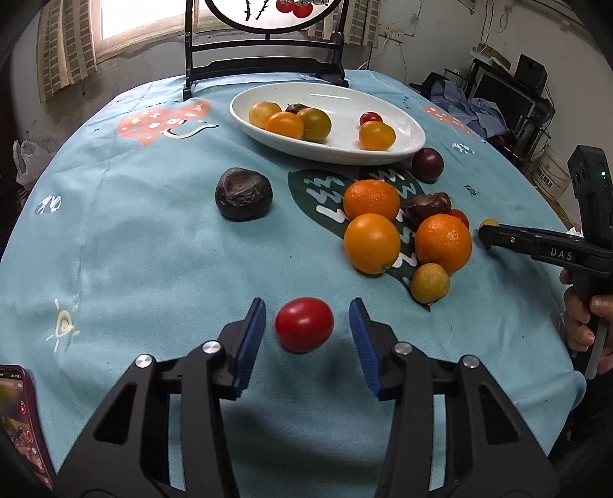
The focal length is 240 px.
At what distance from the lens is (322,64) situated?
0.453 m

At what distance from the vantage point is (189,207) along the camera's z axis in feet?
0.573

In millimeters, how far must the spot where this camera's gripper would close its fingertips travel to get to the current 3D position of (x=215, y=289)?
56

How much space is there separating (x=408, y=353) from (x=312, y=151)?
175mm

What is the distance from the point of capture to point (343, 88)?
13.62 inches

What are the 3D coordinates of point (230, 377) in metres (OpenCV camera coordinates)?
(-0.025, 0.044, 0.066)

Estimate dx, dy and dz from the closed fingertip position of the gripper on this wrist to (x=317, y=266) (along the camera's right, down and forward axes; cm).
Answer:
(0.8, -1.9, 2.6)

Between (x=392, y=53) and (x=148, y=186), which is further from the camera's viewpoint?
(x=392, y=53)

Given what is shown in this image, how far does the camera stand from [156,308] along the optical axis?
0.121 m

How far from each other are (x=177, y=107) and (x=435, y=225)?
400mm

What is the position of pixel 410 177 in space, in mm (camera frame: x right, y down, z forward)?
(119, -74, 243)

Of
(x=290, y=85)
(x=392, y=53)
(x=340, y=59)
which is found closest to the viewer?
(x=290, y=85)

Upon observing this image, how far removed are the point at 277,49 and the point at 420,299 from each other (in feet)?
3.893

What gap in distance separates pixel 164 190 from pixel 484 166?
45.8 centimetres

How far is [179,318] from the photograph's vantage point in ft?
0.395

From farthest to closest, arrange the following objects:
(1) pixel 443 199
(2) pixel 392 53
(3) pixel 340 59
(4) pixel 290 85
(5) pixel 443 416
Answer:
(2) pixel 392 53
(3) pixel 340 59
(4) pixel 290 85
(1) pixel 443 199
(5) pixel 443 416

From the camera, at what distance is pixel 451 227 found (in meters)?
0.142

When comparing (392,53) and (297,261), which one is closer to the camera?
(297,261)

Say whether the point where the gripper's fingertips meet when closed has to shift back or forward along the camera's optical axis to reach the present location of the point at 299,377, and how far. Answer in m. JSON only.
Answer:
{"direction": "back", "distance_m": 0.020}

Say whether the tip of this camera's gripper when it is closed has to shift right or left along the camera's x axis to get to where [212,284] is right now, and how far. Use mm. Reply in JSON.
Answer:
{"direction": "left", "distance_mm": 59}

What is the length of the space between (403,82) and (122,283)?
62.72 inches

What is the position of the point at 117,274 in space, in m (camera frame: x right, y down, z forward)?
(-0.137, 0.023, 0.129)

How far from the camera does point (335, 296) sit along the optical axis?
14.4cm

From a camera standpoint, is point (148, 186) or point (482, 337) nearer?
point (482, 337)

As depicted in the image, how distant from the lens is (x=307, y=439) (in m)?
0.087

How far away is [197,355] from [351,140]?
0.897 ft

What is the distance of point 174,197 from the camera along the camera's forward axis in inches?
7.05
